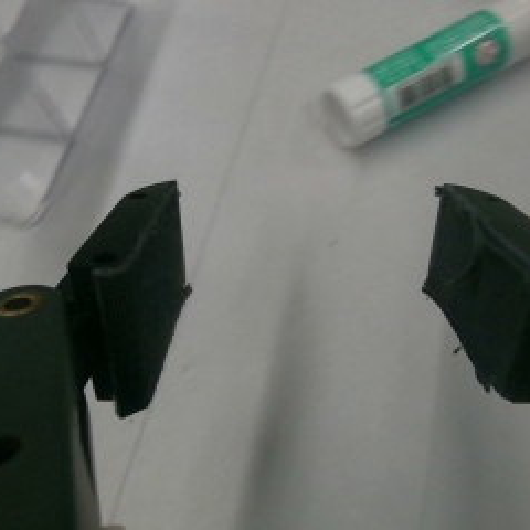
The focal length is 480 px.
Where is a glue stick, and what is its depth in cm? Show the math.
Pixel: (385, 93)
Edge pixels: (429, 37), (456, 93)
Apparent span = √((456 − 429)² + (93 − 37)²) = 62 px
True span ≈ 2.3 cm
Depth = focal length × true span / apparent span = 480 × 2.3 / 62 = 17.8 cm
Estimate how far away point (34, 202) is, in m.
0.197
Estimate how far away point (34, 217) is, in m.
0.195
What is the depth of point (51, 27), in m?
0.236
